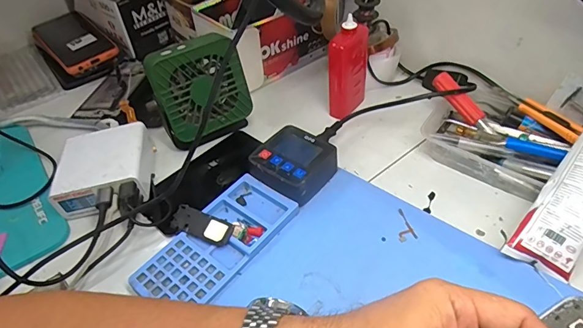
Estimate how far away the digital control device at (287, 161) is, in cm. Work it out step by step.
Endpoints: (263, 143), (327, 182)
True size ≈ 7.7 cm
Apparent size = √((327 - 263)² + (182 - 143)²) = 75 px
Focal length ≈ 410 px
Distance = focal length · true size / apparent size = 410 · 7.7 / 75 = 42.1 cm
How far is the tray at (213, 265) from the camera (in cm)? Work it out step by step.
Endpoints: (147, 296), (268, 187)
True size ≈ 14.7 cm
Apparent size = √((268 - 147)² + (296 - 187)²) = 163 px
Distance = focal length · true size / apparent size = 410 · 14.7 / 163 = 37.0 cm
